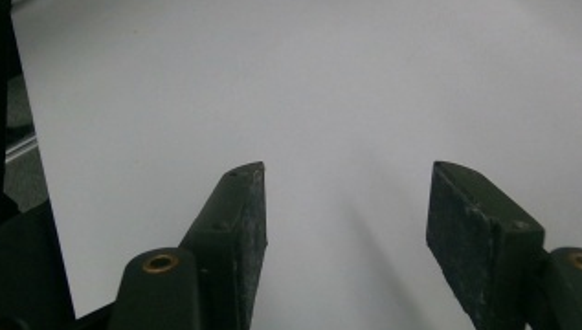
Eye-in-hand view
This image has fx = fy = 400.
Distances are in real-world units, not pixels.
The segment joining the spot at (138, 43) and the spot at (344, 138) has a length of 151mm.
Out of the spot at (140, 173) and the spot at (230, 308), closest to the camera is the spot at (230, 308).
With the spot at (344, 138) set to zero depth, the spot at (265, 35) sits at 45mm.
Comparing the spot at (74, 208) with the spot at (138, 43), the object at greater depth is the spot at (138, 43).
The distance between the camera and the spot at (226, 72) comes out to 222mm.
